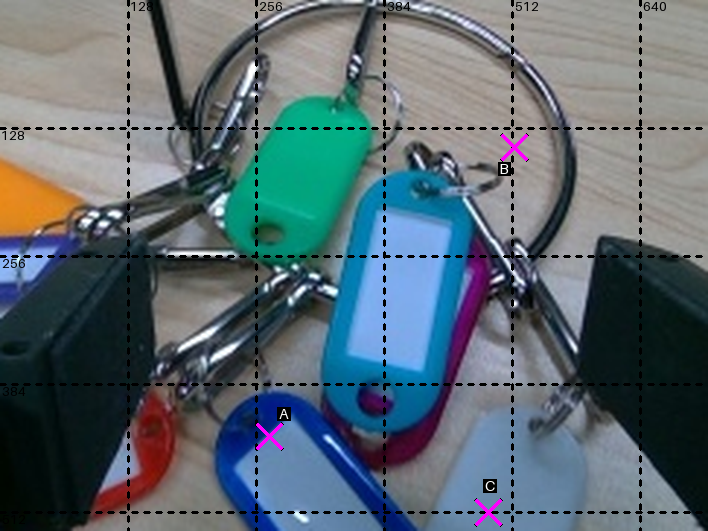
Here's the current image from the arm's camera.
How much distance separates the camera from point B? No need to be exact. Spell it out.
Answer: fifteen centimetres
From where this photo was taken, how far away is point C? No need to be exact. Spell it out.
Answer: eleven centimetres
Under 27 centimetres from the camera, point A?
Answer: yes
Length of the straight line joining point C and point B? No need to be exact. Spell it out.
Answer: eight centimetres
